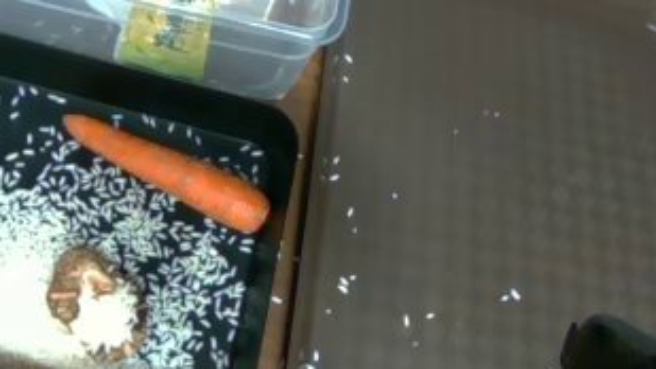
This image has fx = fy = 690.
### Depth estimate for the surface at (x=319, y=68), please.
0.479 metres

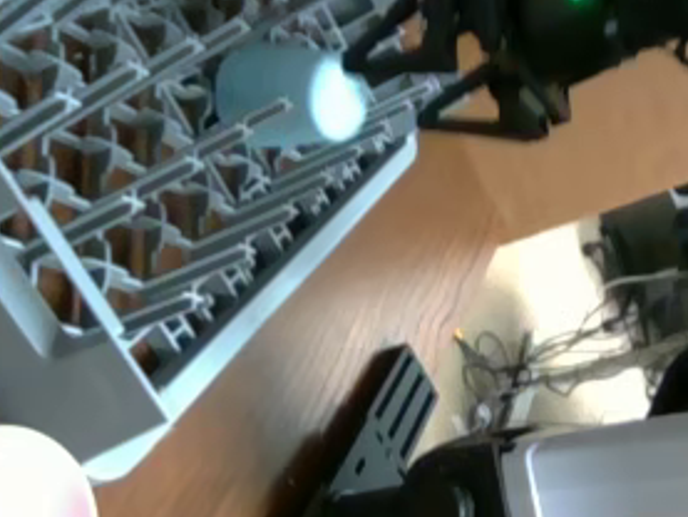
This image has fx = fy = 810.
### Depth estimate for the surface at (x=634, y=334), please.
3.049 metres

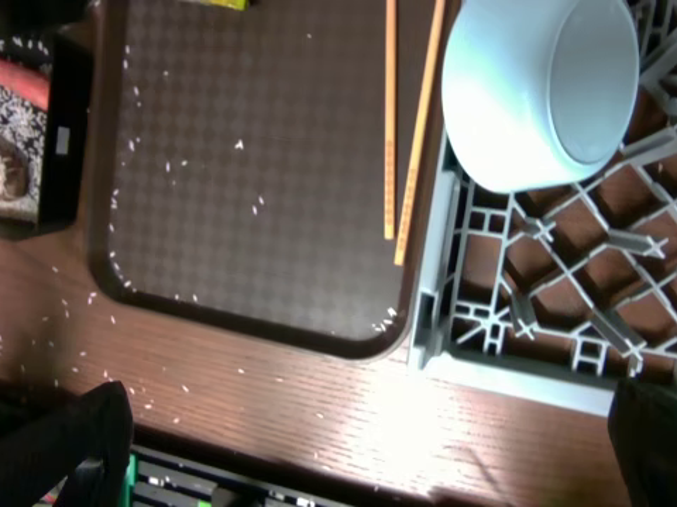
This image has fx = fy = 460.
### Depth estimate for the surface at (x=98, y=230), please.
0.427 metres

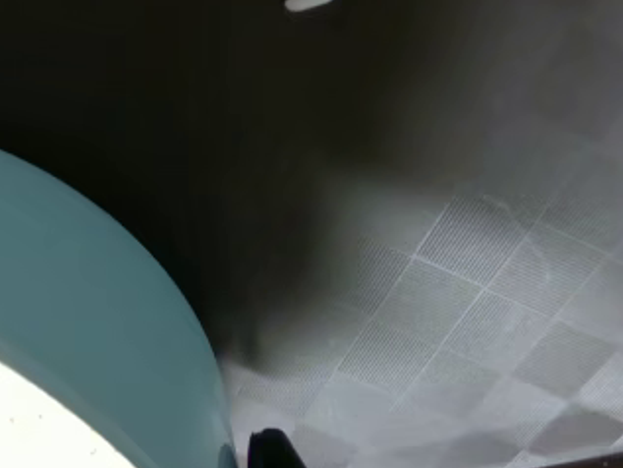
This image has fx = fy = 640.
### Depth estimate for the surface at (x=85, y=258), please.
0.080 metres

